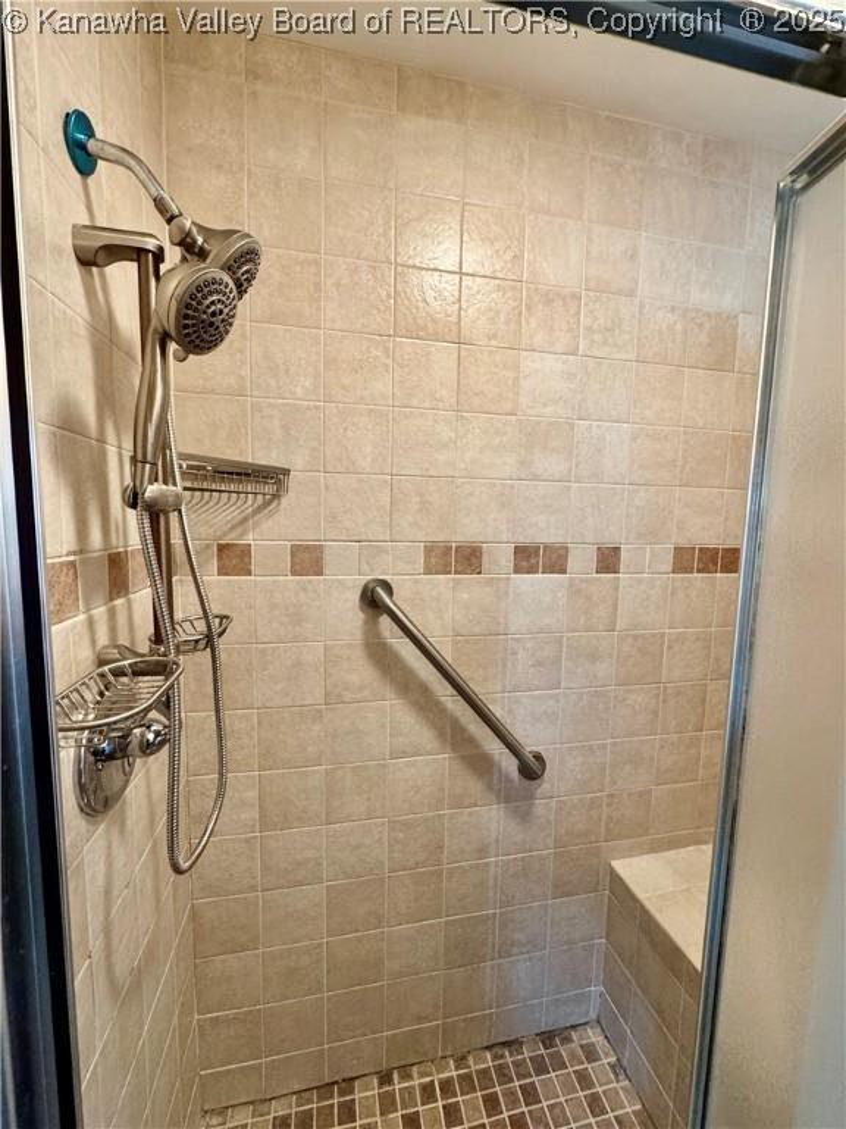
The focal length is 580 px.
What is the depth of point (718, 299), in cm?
134.2
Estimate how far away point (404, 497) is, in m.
1.22
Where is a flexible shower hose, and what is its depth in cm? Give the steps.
Pixel: (178, 687)
Edges: (169, 413), (196, 863)
Size in the image = √((196 - 169)² + (863 - 413)²) = 451 px
Real size ≈ 68.0 cm
Distance = focal length · real size / size in the image = 580 · 68.0 / 451 = 87.5 cm
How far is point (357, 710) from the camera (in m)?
1.25
